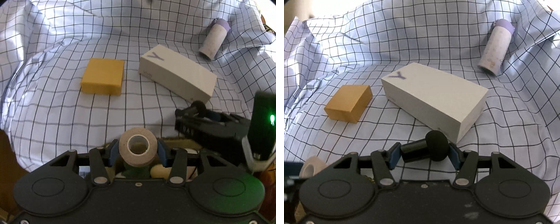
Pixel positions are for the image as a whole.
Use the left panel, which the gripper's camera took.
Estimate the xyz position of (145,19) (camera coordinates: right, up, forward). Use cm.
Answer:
(1.9, 31.8, 35.6)

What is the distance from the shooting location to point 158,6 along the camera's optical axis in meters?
0.322

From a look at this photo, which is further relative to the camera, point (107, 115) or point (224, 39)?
point (224, 39)

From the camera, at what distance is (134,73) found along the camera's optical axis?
0.305 m

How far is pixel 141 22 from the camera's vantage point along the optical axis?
0.368 meters

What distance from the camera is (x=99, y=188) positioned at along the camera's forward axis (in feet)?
0.174

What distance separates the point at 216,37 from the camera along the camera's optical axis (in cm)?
33.3

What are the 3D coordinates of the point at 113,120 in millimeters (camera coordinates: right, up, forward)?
(-48, -15, 232)

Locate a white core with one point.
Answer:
(138, 148)

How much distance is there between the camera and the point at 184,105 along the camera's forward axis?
10.41 inches

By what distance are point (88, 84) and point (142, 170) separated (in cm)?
18.7

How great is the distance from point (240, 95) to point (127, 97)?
13.77 inches

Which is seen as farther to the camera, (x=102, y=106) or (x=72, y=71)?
(x=72, y=71)

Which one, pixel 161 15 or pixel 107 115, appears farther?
pixel 161 15

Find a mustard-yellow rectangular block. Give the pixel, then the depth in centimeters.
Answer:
[103, 76], 24.4 centimeters

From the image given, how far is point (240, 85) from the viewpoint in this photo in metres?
0.319

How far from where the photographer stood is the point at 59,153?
192 mm

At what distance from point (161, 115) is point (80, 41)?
36.3 cm

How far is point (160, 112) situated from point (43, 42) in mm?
419
